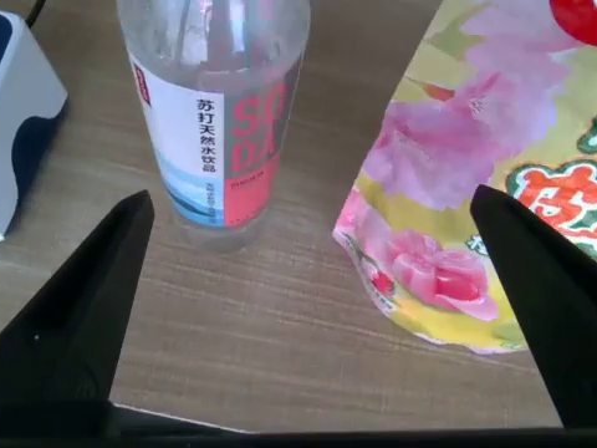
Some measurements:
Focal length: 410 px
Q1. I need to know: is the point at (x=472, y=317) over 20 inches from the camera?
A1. no

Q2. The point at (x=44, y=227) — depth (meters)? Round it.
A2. Close to 0.22 meters.

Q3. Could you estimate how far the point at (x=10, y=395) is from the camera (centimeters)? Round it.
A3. 6 centimeters from the camera.

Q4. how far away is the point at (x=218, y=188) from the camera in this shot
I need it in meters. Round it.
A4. It's about 0.16 meters away.

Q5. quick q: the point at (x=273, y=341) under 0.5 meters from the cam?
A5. yes

